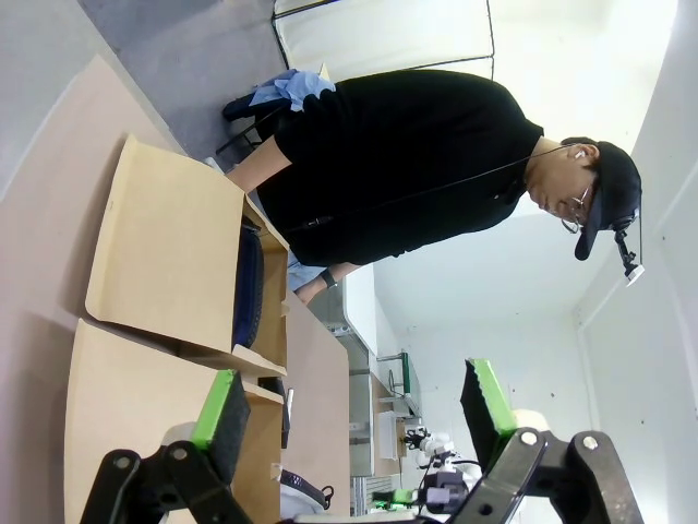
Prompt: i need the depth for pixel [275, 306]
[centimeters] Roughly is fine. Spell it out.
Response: sixty-seven centimetres

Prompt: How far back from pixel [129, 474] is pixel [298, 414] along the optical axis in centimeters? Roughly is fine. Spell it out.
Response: seventy-seven centimetres

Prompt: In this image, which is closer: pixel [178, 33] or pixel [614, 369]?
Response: pixel [178, 33]

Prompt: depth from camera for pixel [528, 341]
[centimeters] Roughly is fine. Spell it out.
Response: three hundred forty-three centimetres

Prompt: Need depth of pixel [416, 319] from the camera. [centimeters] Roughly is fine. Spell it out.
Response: three hundred eighty-nine centimetres

